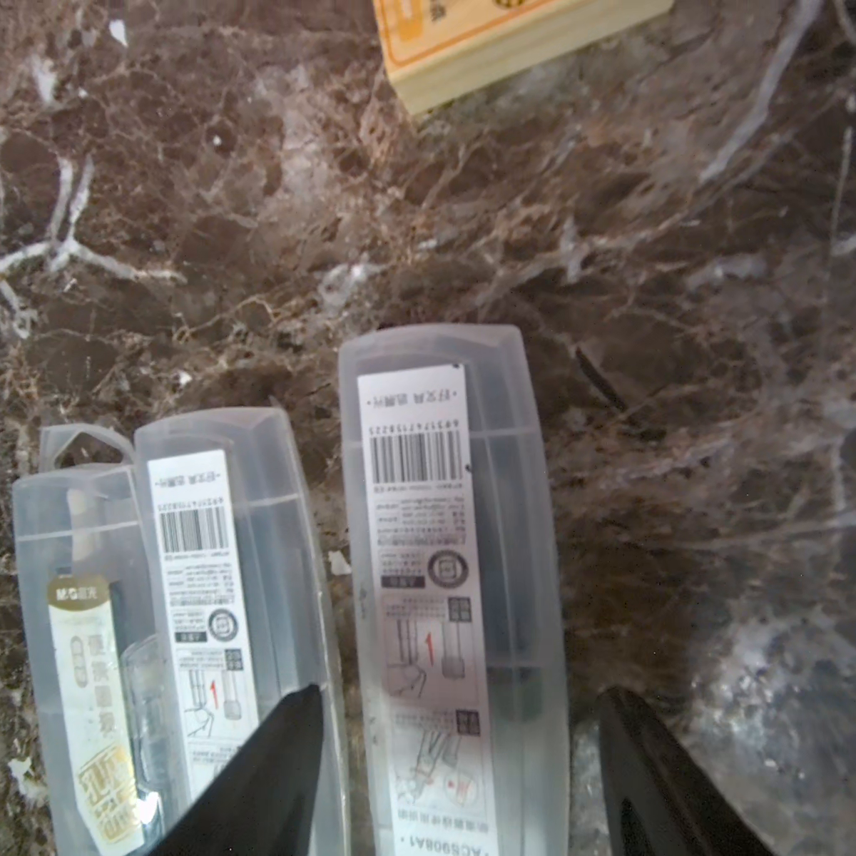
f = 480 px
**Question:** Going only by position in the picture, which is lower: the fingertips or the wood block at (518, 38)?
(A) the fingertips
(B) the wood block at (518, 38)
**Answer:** A

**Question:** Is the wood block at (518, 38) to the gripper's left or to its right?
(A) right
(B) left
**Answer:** A

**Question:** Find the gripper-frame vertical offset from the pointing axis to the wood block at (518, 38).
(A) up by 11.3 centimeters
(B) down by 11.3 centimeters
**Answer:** A

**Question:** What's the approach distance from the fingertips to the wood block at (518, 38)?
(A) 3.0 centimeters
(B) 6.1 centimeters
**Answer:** B

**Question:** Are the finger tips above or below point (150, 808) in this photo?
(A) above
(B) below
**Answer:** A

